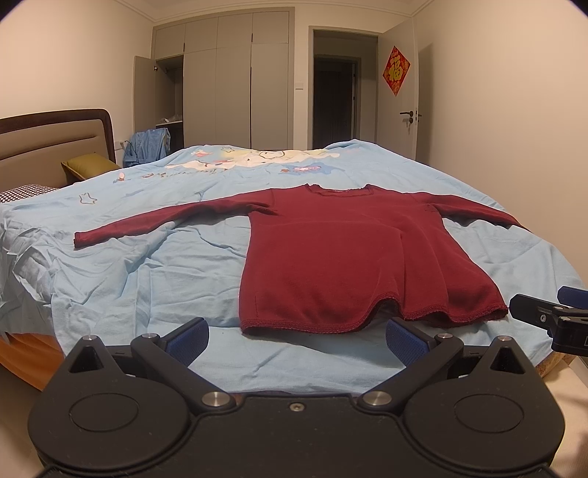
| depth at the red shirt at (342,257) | 0.381 m. |
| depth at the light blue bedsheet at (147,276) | 0.331 m. |
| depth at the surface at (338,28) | 2.451 m. |
